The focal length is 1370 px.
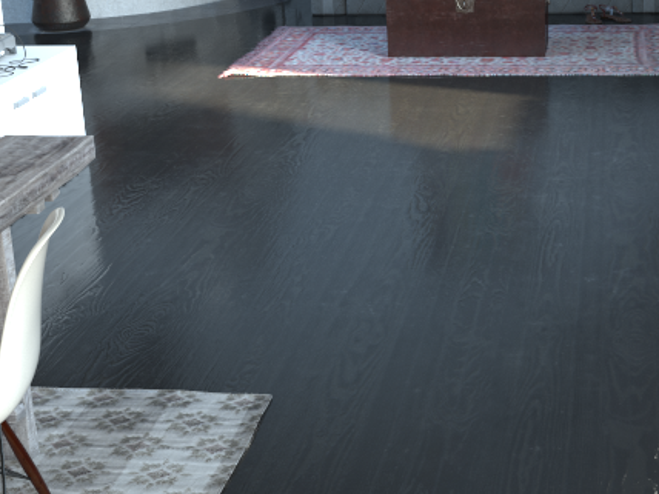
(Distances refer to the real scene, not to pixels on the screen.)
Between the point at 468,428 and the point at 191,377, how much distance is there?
2.81 ft

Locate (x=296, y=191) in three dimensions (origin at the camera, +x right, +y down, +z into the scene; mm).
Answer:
(-130, -225, 5549)

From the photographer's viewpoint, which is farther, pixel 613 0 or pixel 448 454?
pixel 613 0

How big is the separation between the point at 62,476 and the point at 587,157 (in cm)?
307

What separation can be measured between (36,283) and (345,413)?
1.15m

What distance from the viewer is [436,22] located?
25.6 ft

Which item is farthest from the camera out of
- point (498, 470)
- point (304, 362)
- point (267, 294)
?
point (267, 294)

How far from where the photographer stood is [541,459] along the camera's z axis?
335 centimetres

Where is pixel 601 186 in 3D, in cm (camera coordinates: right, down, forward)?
(109, -24, 538)

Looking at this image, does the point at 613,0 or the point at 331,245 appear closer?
the point at 331,245

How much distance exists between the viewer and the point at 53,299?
4583 mm

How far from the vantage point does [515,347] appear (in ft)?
13.1

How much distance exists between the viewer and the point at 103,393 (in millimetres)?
3857

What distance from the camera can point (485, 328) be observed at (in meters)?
4.13

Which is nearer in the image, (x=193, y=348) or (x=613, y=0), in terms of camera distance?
(x=193, y=348)

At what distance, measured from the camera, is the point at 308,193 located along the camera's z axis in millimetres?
5522

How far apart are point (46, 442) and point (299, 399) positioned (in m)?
0.66

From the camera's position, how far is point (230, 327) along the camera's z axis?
14.0 feet

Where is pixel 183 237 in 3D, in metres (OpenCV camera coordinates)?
(-0.53, -0.04, 5.09)

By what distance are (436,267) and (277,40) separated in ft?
13.7

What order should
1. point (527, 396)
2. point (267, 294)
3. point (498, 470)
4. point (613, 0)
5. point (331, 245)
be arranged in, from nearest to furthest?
point (498, 470), point (527, 396), point (267, 294), point (331, 245), point (613, 0)

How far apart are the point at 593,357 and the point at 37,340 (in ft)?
5.57

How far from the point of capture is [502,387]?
374cm
